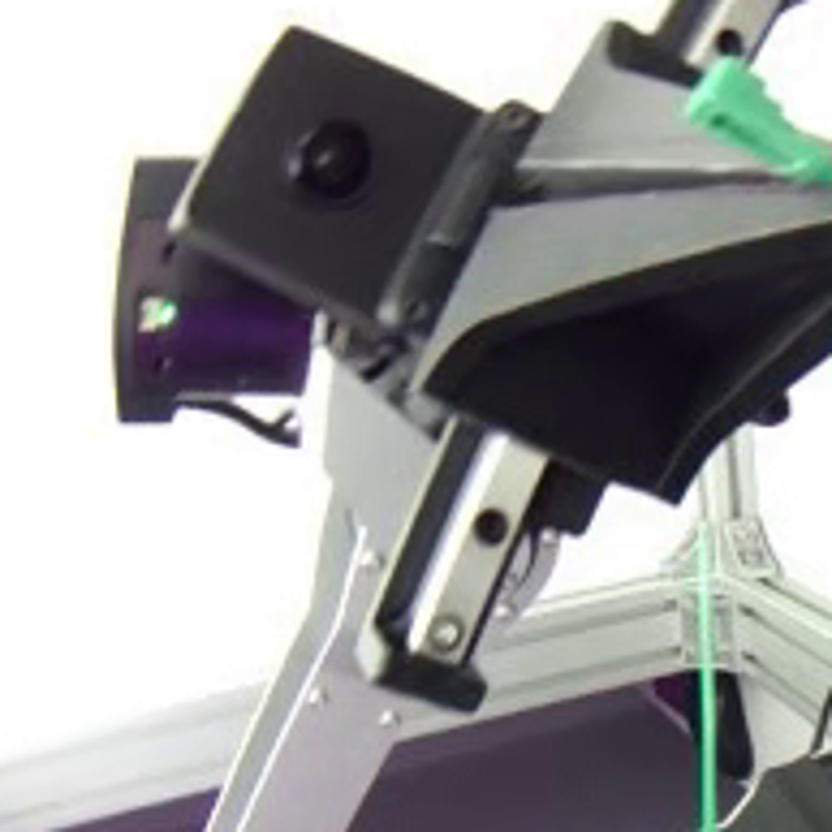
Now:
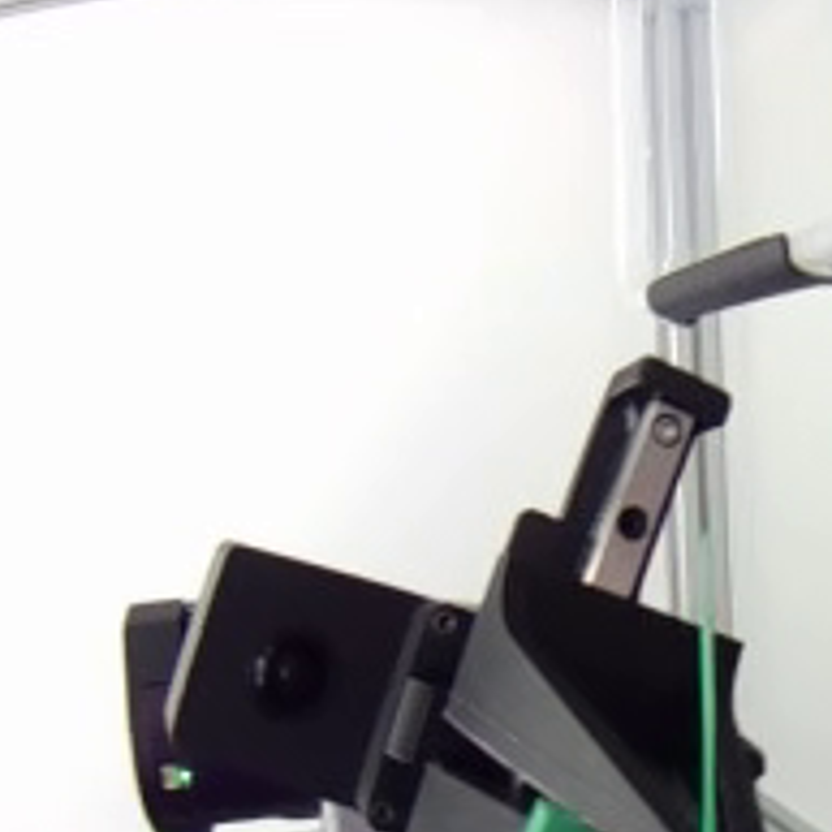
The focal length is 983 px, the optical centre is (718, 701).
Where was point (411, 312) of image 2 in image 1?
hidden
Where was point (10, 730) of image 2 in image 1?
[28, 569]
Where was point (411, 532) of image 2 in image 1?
hidden
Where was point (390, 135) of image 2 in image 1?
out of view
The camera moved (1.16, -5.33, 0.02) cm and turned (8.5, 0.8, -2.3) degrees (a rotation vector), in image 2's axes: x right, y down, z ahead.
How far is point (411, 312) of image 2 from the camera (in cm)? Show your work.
Same point in image 1: hidden, so can't triangulate
Depth ≈ 66.2 cm
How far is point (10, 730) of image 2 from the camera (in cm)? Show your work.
Same point in image 1: (28, 569)
Lens distortion: too large to triangulate
Depth ≈ 60.5 cm
